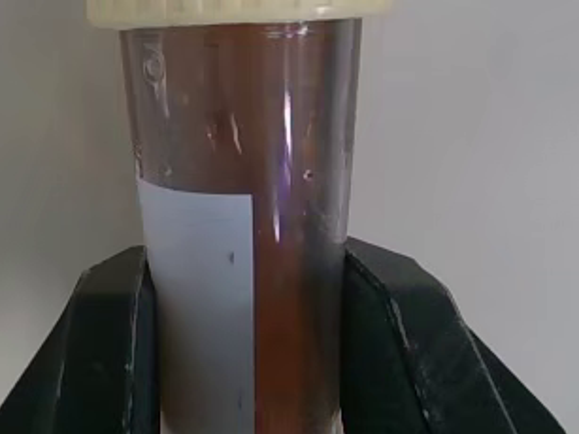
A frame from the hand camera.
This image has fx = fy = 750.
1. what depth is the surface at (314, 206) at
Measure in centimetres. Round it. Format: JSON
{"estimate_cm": 8}
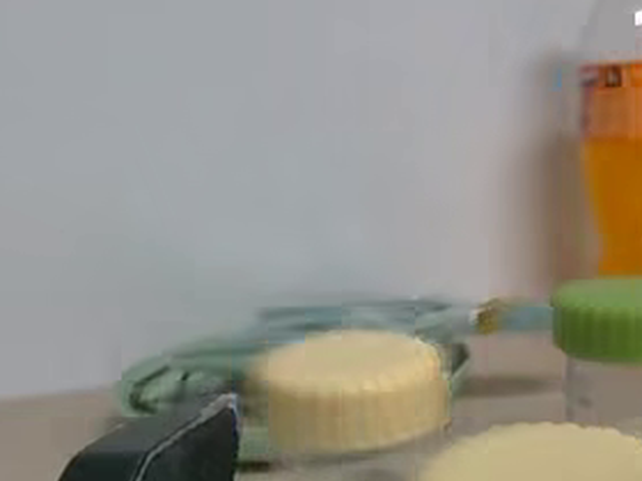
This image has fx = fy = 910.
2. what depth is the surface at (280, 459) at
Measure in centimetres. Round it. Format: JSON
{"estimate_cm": 16}
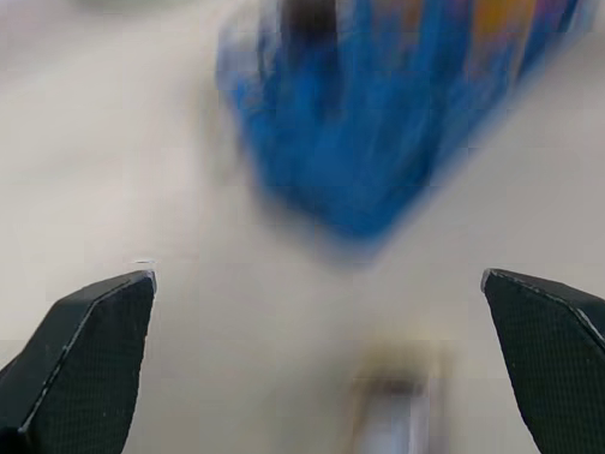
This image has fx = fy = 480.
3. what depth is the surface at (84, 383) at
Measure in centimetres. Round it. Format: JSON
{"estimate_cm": 7}
